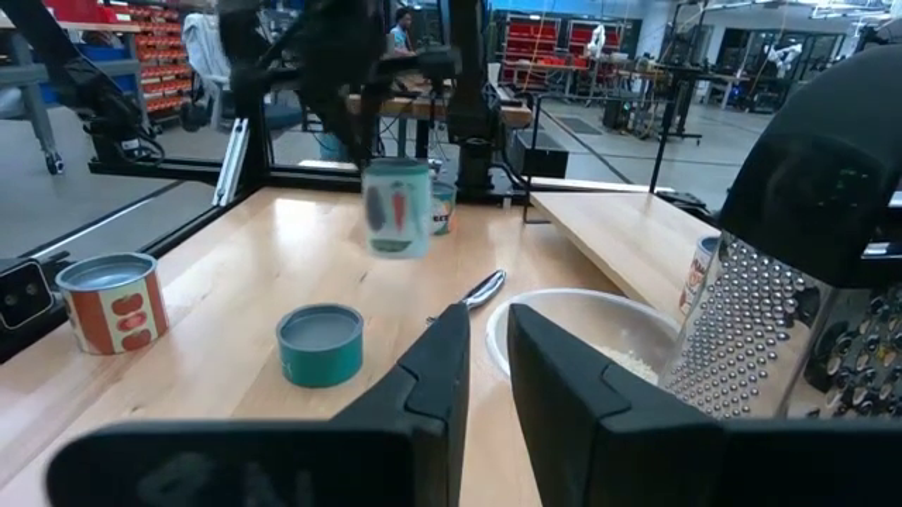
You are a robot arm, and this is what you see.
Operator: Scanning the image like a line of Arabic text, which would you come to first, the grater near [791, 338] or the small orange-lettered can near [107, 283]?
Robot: the grater
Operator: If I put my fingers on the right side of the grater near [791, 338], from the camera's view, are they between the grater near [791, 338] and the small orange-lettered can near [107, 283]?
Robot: no
